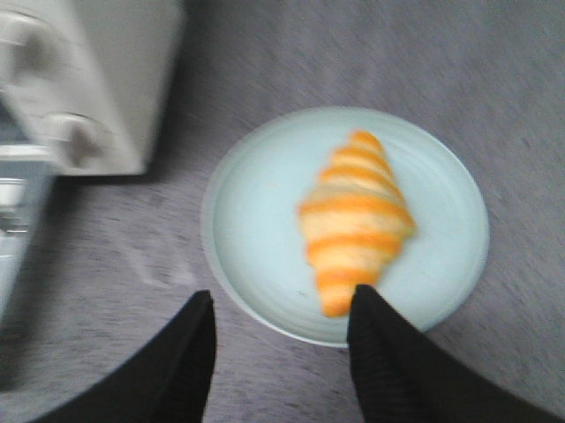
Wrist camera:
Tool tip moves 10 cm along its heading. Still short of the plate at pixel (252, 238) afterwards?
yes
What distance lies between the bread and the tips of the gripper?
18.0 cm
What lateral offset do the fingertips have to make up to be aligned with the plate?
left by 2.4 cm
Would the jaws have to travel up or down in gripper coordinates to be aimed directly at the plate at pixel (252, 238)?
down
